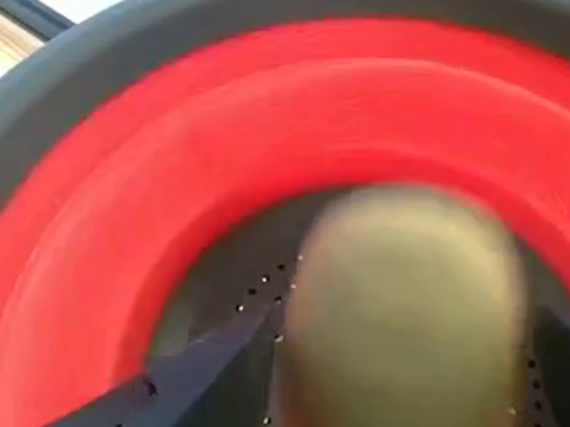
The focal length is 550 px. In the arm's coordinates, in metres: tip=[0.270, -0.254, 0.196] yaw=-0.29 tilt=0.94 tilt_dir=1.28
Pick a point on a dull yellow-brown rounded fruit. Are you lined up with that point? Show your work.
Dull yellow-brown rounded fruit: pixel (402, 371)
Spot straight below the gripper: (415, 321)
Offset right in the image ≈ -0.004 m
Offset up in the image ≈ -0.016 m
Image right, in the arm's axes = (cos(yaw), sin(yaw)) = (cos(-0.29), sin(-0.29)) = (0.958, -0.286)
Image up, in the arm's axes = (-sin(yaw), cos(yaw)) = (0.286, 0.958)
Move = offset right × image right + offset up × image up = -0.004 × (0.958, -0.286) + (-0.016) × (0.286, 0.958) = (-0.008, -0.014) m
Goal = tip + move = (0.270, -0.254) + (-0.008, -0.014) = (0.262, -0.268) m
Distance to move = √((-0.008)² + (-0.014)²) = 0.016 m
Lined up (within 0.02 m)? 0.016 < 0.02, so yes
